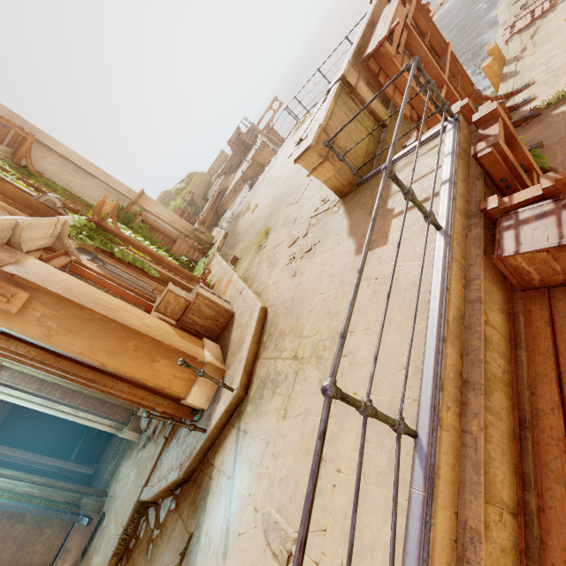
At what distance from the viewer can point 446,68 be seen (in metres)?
8.46

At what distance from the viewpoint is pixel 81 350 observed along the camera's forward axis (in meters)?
4.22

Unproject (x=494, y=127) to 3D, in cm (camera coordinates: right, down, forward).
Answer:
(257, -189, 344)

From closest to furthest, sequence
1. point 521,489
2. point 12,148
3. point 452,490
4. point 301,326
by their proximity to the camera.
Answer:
point 452,490 → point 521,489 → point 301,326 → point 12,148

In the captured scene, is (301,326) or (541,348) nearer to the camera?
(541,348)

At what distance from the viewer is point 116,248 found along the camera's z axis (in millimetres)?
8945

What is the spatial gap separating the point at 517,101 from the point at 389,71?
223 inches

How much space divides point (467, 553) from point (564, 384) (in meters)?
1.62

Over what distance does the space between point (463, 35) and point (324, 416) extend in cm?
3307

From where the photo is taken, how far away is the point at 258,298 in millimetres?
6219

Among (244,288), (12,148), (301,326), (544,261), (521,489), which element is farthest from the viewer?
(12,148)

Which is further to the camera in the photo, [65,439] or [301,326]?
[65,439]

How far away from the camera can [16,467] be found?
290 inches

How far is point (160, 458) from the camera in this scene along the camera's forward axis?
5473mm

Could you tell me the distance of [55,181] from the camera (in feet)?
42.0

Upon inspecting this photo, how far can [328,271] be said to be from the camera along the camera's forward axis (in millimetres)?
4477

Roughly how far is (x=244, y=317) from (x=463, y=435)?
14.3ft

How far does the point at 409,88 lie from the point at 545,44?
1329cm

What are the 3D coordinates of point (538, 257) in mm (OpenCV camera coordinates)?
(2349, -232, 2605)

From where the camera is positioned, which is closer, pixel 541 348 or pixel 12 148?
pixel 541 348

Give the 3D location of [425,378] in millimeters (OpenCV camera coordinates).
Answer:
(1140, 766, 2260)

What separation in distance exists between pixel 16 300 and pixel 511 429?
19.4 ft

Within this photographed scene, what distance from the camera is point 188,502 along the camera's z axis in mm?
4152
